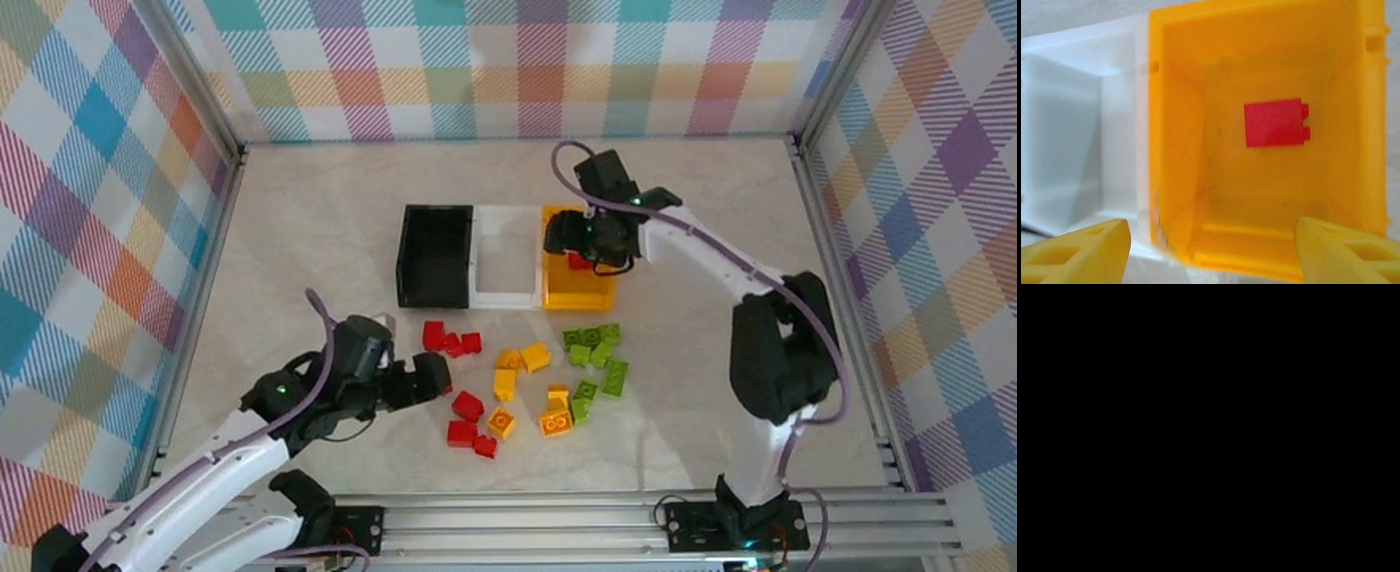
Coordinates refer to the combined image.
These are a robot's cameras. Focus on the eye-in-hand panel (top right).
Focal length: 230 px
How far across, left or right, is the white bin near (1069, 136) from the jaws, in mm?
Left 129mm.
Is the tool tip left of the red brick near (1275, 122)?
Yep.
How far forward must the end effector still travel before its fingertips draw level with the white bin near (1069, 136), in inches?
~4.9in.
